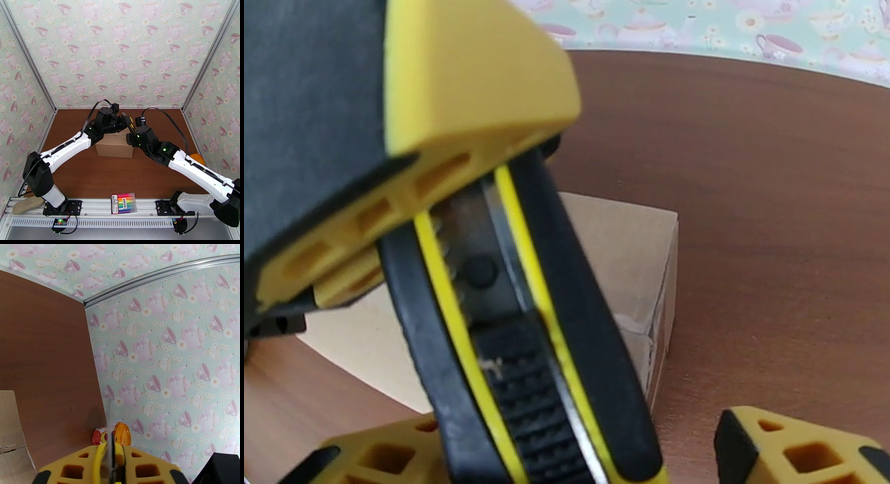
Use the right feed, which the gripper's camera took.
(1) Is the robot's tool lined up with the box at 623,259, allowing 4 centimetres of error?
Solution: yes
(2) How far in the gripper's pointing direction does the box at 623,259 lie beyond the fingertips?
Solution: That'd be 10.6 centimetres.
